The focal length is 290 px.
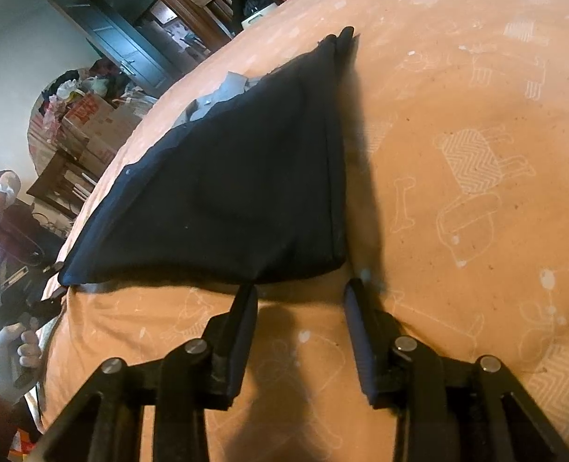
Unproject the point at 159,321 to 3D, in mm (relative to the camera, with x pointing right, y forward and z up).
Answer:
(-83, 169, -59)

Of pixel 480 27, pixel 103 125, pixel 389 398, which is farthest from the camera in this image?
pixel 103 125

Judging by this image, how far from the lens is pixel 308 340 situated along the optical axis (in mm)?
108

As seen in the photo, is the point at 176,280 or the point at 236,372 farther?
the point at 176,280

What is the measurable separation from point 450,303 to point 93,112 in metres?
2.23

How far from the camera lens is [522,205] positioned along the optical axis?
3.15 inches

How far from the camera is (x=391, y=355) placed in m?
0.07

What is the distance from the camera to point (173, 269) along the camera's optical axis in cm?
17.3

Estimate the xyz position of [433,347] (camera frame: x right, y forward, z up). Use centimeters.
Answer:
(4.9, 8.1, -3.9)

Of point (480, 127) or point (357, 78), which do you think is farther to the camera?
point (357, 78)

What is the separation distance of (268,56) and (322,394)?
472 millimetres

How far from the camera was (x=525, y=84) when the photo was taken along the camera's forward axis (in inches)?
3.83

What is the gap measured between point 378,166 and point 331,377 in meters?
0.10

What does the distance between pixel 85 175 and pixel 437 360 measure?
2130 millimetres

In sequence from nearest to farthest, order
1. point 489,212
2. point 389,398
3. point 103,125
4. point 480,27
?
point 389,398
point 489,212
point 480,27
point 103,125

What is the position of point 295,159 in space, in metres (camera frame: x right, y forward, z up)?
(0.006, 0.156, 0.040)

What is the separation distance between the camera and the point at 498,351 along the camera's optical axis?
0.215 ft

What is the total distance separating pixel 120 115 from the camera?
5.723 feet

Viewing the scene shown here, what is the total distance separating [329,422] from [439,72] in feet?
0.65

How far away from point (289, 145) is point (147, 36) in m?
3.14

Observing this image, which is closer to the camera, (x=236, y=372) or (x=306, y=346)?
(x=236, y=372)

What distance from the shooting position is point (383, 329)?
0.08m

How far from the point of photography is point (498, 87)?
110 mm
